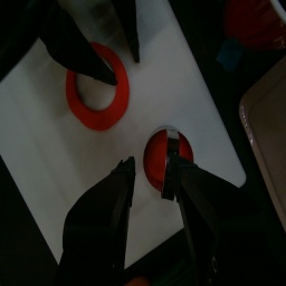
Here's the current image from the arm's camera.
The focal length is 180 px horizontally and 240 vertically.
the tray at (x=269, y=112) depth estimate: 21.6 centimeters.
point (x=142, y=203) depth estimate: 23.8 centimeters.
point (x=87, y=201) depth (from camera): 8.2 centimeters.
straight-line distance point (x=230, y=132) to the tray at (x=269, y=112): 5.0 centimeters.
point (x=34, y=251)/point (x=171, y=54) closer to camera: Point (x=171, y=54).
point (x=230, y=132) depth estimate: 22.3 centimeters.
